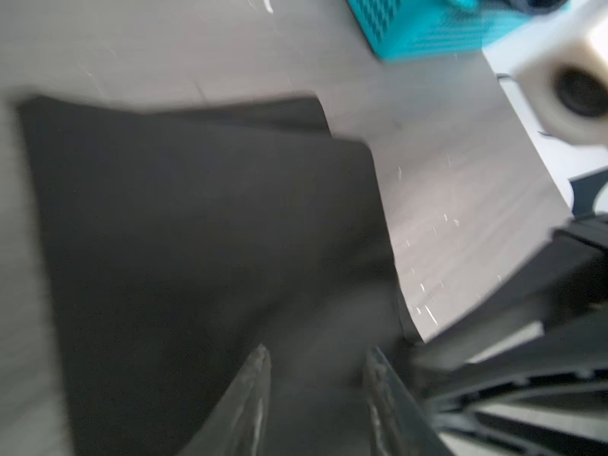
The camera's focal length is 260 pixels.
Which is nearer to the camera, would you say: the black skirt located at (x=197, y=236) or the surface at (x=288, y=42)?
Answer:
black skirt located at (x=197, y=236)
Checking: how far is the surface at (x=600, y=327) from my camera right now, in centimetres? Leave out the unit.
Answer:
6.6
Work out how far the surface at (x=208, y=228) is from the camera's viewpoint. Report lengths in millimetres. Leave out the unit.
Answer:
177
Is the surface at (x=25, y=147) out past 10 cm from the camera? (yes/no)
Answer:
Yes
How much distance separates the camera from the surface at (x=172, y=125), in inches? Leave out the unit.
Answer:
7.3
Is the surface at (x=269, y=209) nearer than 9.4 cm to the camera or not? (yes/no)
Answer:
No
